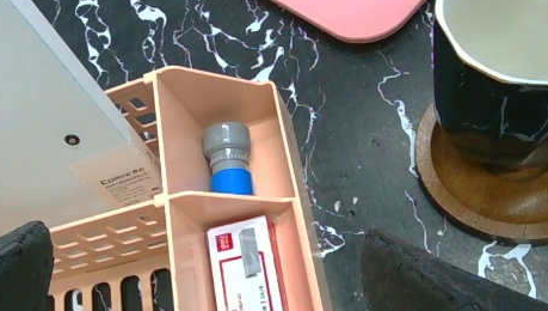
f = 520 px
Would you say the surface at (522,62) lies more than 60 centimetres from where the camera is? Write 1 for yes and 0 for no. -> 0
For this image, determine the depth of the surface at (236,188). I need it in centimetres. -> 33.0 centimetres
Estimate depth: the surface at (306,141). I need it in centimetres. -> 35.9 centimetres
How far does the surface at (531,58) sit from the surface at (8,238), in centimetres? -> 21.6 centimetres
